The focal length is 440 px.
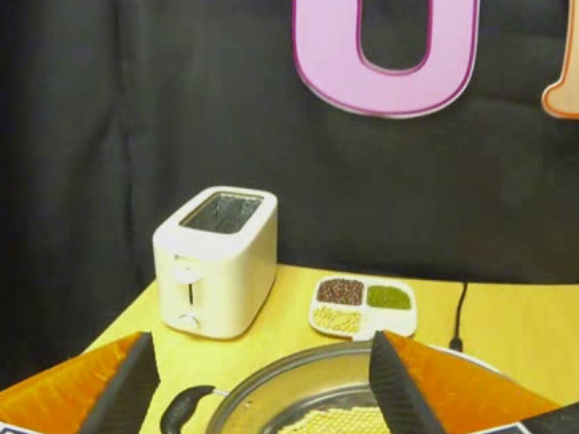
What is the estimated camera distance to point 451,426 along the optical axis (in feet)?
0.285

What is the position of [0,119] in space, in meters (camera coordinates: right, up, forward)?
(-0.374, 0.130, 0.449)

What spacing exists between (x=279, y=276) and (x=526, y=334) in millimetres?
380

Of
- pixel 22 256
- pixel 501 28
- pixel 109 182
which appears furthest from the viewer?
pixel 109 182

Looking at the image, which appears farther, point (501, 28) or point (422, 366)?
point (501, 28)

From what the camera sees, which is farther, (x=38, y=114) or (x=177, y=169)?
(x=177, y=169)

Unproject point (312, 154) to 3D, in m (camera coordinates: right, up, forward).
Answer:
(0.033, 0.099, 0.596)

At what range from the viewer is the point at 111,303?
69.5cm

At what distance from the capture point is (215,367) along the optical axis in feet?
1.504

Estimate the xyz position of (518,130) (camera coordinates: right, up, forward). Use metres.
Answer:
(0.315, 0.122, 0.515)

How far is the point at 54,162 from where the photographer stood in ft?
1.801

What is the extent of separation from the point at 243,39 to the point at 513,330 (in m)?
0.604

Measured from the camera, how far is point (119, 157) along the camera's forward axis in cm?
63.0

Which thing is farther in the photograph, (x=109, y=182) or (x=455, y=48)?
(x=109, y=182)

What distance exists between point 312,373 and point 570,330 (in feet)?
1.383

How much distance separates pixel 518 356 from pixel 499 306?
0.119 m

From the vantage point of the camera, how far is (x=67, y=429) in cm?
8.1

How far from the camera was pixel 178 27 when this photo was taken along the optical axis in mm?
554

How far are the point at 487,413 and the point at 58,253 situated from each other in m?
0.648

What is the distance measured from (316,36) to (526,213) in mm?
417

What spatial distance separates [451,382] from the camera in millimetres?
109

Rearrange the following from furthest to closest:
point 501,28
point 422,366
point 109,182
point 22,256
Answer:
point 109,182, point 22,256, point 501,28, point 422,366

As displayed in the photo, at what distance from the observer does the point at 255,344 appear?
50.3 cm
